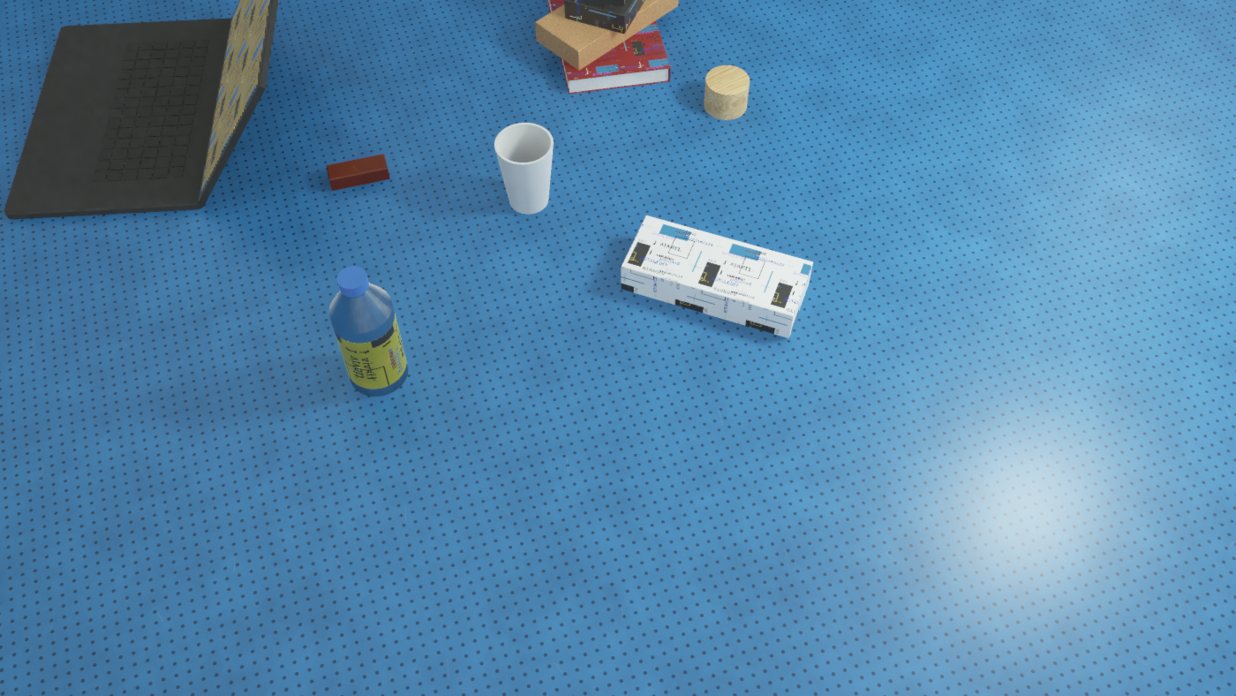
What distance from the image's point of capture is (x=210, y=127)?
1545 millimetres

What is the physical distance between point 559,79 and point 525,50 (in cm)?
7.7

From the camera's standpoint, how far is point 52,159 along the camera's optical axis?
151.1cm

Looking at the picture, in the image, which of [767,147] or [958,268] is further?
[767,147]

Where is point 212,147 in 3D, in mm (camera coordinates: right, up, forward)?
(-507, 250, 1486)

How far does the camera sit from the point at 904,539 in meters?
1.211

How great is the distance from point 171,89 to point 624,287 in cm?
69.0

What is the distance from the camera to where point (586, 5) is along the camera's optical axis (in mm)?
1571

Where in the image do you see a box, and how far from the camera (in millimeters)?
(716, 276), 1359 millimeters

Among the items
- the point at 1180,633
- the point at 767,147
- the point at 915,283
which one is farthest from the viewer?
the point at 767,147

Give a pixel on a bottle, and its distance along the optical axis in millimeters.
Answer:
(367, 334), 1223 millimeters

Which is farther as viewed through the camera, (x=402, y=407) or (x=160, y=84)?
(x=160, y=84)

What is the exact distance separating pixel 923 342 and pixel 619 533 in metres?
0.423

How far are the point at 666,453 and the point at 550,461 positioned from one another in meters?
0.124

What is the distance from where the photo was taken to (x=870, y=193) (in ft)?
4.897

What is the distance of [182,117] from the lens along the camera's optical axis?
5.099 ft

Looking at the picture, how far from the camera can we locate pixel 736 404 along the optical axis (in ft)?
4.291

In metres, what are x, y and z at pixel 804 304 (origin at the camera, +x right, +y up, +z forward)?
(0.218, 0.051, 1.389)

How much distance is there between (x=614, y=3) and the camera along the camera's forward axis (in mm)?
1567
